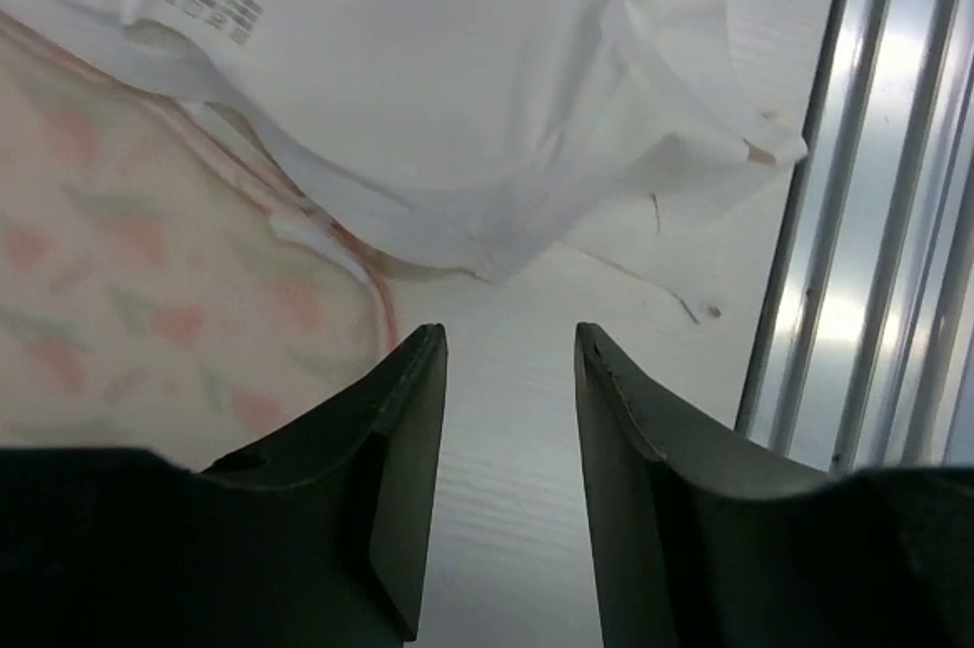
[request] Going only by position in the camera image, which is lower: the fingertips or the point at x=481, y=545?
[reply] The point at x=481, y=545 is lower in the camera image.
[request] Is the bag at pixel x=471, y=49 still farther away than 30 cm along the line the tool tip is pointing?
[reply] nope
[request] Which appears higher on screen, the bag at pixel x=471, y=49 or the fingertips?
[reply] The bag at pixel x=471, y=49 is higher in the photo.
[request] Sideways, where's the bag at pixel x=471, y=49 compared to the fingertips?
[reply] Estimate: 0.6 in to the left.
